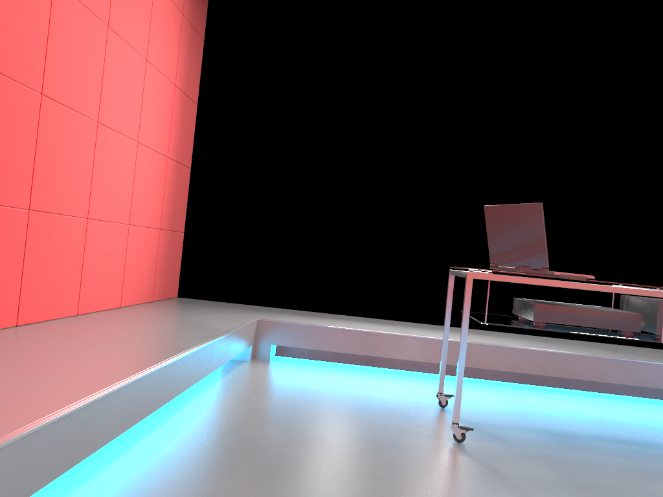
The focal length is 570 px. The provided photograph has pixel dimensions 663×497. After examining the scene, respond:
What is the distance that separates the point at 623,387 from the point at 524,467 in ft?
6.27

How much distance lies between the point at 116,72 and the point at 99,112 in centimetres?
29

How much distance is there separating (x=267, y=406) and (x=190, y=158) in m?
2.48

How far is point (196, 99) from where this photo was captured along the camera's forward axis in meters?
4.42

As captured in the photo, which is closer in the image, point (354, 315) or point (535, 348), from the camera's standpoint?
point (535, 348)

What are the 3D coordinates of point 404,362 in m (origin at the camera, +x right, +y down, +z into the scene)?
(0.47, 0.74, 3.69)

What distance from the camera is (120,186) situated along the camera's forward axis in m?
3.29

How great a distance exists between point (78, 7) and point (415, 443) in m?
2.45

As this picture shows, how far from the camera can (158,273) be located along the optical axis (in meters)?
4.00

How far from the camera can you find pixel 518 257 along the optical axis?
7.94 feet

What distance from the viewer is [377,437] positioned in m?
2.23

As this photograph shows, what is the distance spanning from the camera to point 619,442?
2503 millimetres

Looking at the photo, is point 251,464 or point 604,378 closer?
point 251,464

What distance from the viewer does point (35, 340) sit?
7.21 ft

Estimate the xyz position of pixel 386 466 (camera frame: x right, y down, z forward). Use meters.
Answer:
(0.19, 0.73, 1.92)

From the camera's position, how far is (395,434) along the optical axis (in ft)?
7.50

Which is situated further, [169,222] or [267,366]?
[169,222]

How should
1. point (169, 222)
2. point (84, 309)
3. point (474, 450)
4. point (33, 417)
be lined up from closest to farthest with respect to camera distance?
point (33, 417)
point (474, 450)
point (84, 309)
point (169, 222)

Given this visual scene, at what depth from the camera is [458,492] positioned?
5.76 feet

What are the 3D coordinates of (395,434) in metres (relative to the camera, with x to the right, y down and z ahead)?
(0.25, 0.74, 2.29)

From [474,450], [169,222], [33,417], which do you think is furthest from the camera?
[169,222]

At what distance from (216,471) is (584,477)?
1.26 m

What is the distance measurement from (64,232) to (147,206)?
980mm
